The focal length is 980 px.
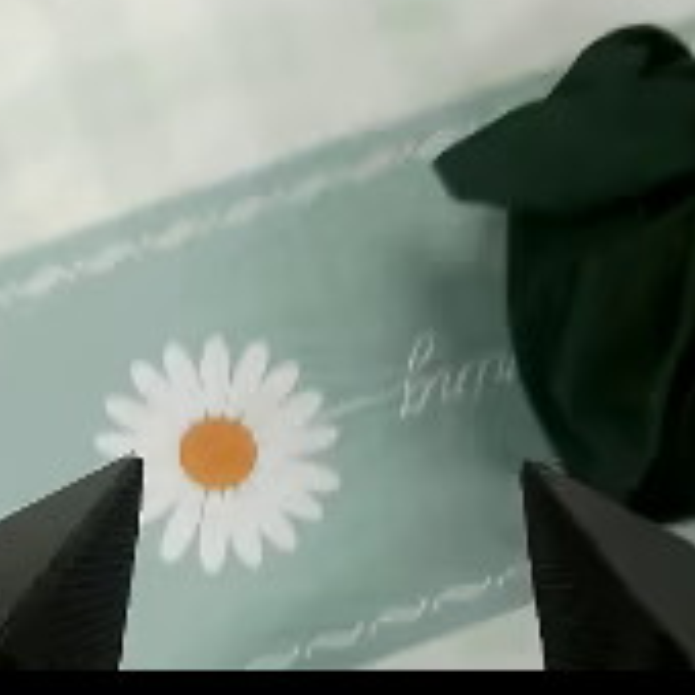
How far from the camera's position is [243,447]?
49.0cm

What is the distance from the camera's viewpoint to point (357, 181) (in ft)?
1.612

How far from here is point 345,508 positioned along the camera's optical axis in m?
0.495

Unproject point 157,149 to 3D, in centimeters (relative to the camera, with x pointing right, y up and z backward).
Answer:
(-9.4, 9.8, -48.4)

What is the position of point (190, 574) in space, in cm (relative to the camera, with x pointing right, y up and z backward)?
(-7.9, -11.4, -49.2)

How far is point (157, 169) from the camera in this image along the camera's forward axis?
1.588 feet

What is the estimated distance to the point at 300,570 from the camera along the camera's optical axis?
1.627 ft

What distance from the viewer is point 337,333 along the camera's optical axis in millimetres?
492

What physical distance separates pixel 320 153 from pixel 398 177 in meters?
0.041

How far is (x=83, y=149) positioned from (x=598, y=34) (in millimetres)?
266

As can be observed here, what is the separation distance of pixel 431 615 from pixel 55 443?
208 mm

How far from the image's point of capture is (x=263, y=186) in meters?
0.488

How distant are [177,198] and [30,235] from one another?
2.91 inches

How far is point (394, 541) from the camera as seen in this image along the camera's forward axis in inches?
19.64

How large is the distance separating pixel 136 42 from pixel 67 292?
128mm

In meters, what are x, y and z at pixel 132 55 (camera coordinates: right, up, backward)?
(-0.106, 0.144, -0.483)

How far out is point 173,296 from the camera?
0.485m

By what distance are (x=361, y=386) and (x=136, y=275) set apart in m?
0.124
